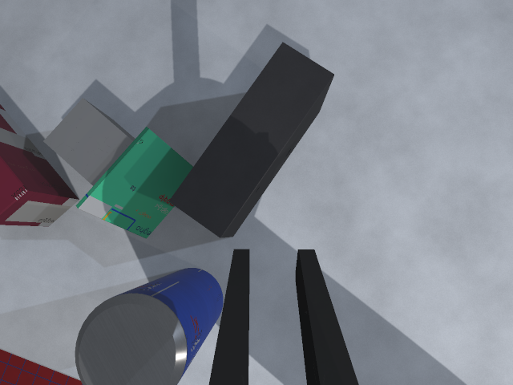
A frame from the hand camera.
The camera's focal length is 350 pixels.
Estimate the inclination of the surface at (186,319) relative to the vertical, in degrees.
0

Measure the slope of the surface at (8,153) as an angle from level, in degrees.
90

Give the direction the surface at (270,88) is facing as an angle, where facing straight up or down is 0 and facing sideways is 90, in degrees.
0

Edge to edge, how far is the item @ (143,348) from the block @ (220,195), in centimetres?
3.5

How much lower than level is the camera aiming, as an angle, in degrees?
83

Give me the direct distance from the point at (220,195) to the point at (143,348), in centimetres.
10.1

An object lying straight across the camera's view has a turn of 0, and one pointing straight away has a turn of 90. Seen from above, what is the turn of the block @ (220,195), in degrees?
55

